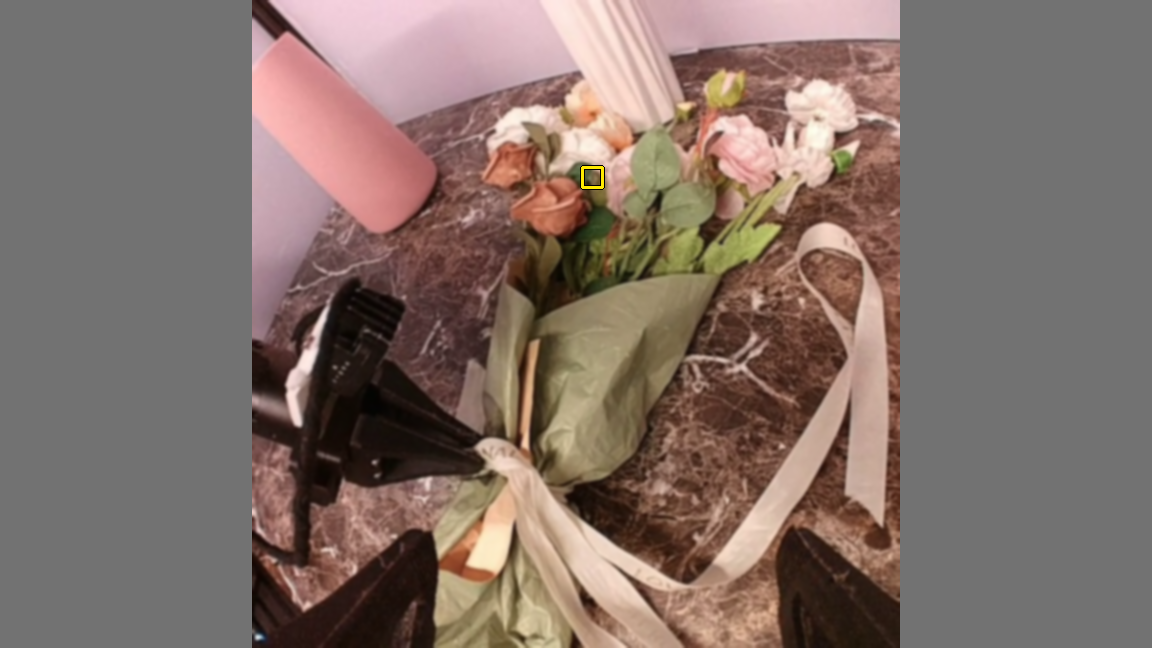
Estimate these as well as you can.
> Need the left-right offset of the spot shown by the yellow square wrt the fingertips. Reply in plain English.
1.1 centimetres to the left, more or less.
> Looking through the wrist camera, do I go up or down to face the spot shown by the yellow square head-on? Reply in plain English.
Up, in the image.
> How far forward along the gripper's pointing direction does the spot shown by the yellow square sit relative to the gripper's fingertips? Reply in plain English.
Close to 29.8 centimetres.
